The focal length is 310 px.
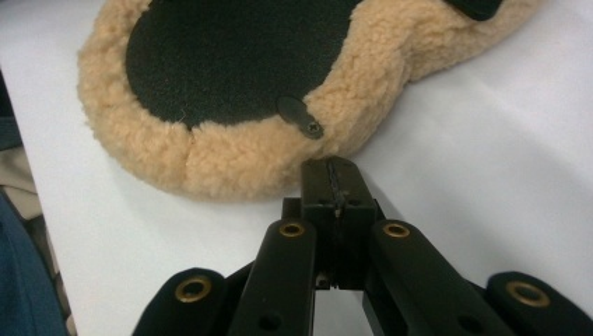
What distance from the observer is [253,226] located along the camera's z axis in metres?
0.12

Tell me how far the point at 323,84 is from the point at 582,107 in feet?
0.37

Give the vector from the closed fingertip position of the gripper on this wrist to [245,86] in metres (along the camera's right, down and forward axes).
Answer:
(-0.029, -0.039, 0.007)

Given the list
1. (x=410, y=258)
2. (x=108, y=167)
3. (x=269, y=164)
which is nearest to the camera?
(x=410, y=258)

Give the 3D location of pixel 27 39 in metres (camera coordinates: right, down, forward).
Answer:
(-0.169, -0.080, 0.190)

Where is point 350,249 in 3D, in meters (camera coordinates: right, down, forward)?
(0.014, 0.021, 0.077)

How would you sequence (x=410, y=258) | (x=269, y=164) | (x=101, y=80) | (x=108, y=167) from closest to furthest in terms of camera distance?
(x=410, y=258) < (x=269, y=164) < (x=101, y=80) < (x=108, y=167)

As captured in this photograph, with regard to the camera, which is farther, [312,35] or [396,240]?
[312,35]

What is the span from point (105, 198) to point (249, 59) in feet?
0.31

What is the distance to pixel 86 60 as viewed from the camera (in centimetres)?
13.2

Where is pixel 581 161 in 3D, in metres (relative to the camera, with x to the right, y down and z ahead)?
(0.113, -0.002, 0.120)

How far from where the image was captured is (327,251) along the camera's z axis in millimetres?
78

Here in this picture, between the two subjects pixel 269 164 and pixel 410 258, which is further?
pixel 269 164

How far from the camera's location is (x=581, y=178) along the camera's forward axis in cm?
11.8

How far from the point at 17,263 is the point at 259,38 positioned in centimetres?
20.3

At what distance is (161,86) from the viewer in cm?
12.5

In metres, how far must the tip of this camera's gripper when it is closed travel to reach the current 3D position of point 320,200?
0.04

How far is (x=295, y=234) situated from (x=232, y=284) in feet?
0.06

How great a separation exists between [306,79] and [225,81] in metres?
0.03

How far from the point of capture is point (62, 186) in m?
0.15

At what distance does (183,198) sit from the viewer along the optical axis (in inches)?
5.10

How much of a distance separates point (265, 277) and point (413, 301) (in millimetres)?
26

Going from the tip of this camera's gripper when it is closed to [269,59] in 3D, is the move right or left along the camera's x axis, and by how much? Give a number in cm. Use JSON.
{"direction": "left", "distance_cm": 2.0}

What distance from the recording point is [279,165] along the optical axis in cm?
10.3

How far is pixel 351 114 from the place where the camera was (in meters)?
0.10

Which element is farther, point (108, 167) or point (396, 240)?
point (108, 167)

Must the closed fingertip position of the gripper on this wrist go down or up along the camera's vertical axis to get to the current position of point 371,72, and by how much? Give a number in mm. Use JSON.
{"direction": "up", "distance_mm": 40}
